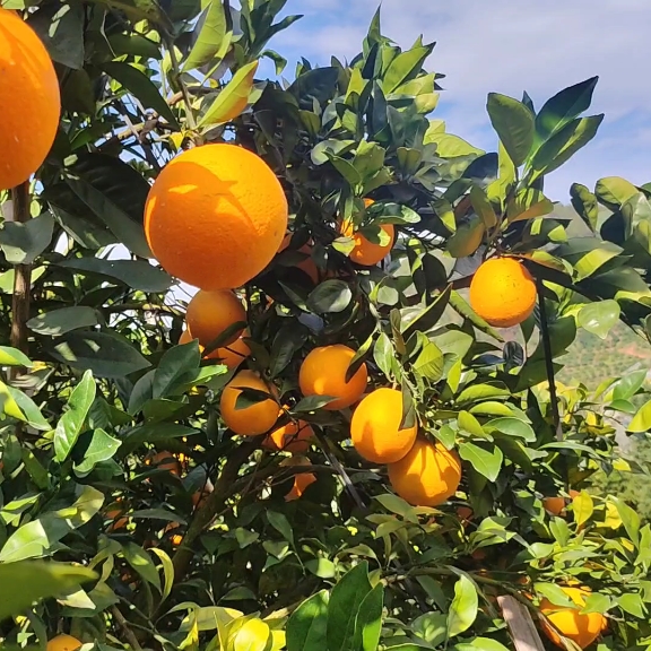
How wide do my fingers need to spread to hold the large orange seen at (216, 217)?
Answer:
3.3 inches
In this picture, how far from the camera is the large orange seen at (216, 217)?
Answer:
20.5 inches
